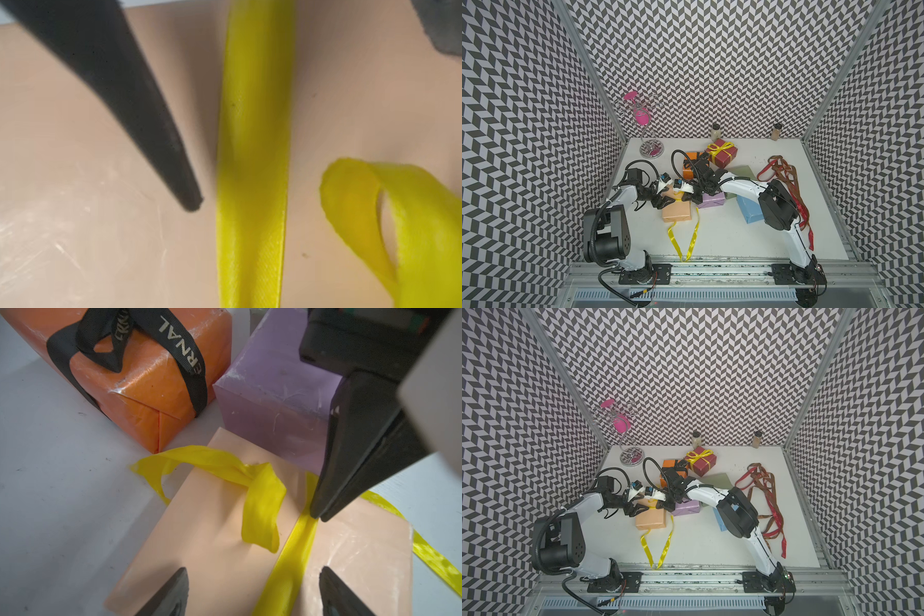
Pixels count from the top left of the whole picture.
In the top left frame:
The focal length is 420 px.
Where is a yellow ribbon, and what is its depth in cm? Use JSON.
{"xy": [252, 156], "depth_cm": 10.8}
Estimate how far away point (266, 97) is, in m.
0.114
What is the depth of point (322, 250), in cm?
10.0
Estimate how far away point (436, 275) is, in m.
0.090
